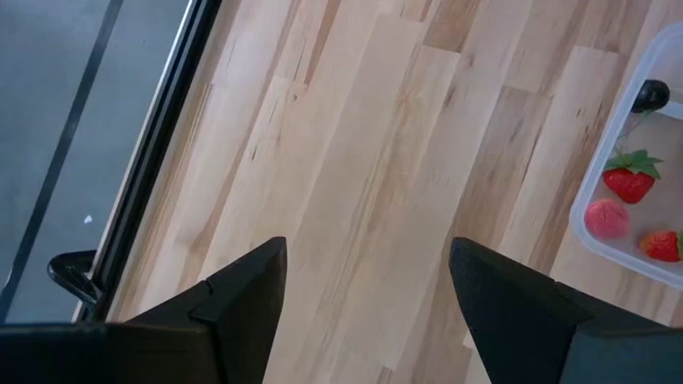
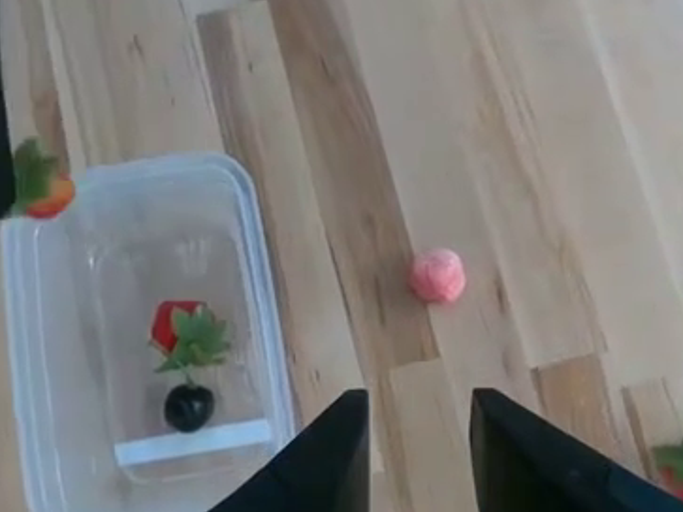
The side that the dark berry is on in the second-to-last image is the right.
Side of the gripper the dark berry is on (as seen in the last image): left
